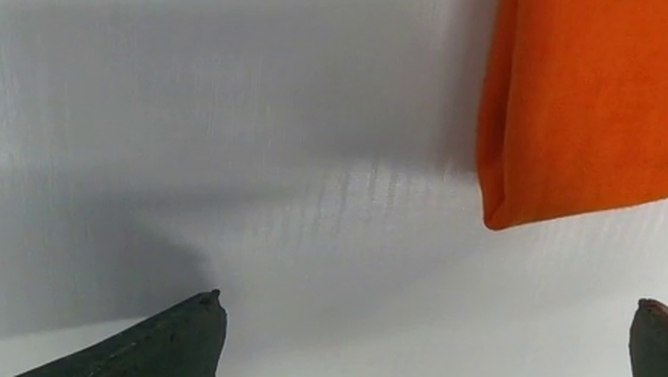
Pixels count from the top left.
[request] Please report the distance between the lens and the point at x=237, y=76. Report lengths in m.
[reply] 0.13 metres
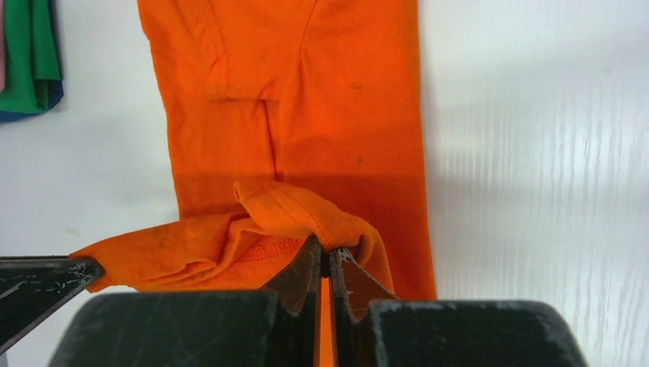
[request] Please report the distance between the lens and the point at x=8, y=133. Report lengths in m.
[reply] 0.42 metres
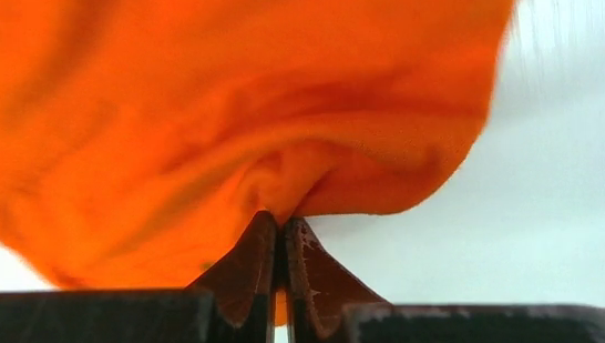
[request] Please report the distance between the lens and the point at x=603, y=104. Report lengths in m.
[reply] 0.14 metres
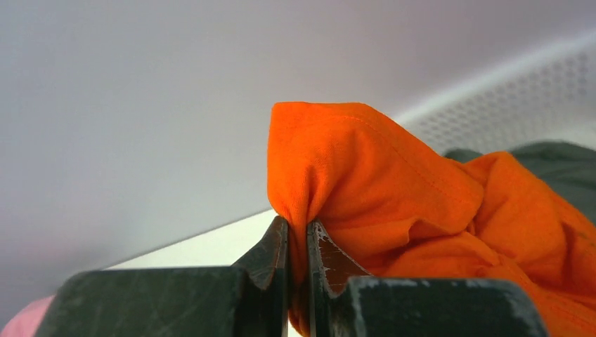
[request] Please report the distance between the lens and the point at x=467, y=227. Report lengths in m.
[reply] 0.17 metres
